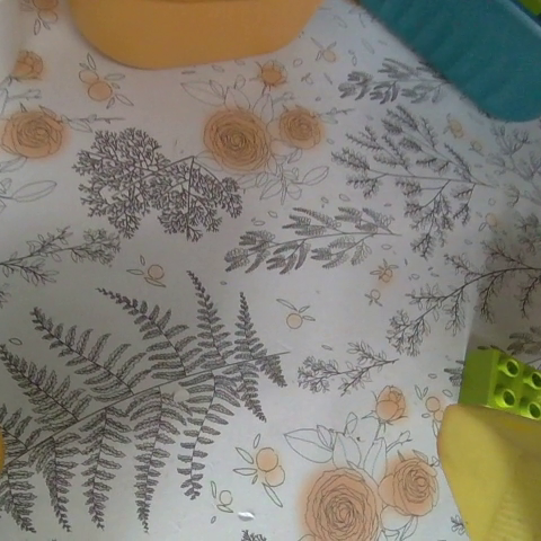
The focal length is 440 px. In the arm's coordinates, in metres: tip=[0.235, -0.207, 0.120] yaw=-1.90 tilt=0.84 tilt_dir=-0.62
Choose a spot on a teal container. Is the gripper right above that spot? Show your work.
Teal container: pixel (502, 53)
Where the gripper would land: (146, 430)
Error right in the image ~ 0.199 m
Error up in the image ~ 0.212 m
Image right, in the arm's axes = (cos(yaw), sin(yaw)) = (cos(-1.90), sin(-1.90)) = (-0.323, -0.946)
Image up, in the arm's axes = (-sin(yaw), cos(yaw)) = (0.946, -0.323)
Move = error right * image right + error up * image up = 0.199 * (-0.323, -0.946) + 0.212 * (0.946, -0.323) = (0.136, -0.257) m
Goal = tip + move = (0.235, -0.207) + (0.136, -0.257) = (0.371, -0.464) m
Distance to move = sqrt(0.136**2 + (-0.257)**2) = 0.291 m
Lined up (within 0.02 m)? 0.291 >= 0.02, so no
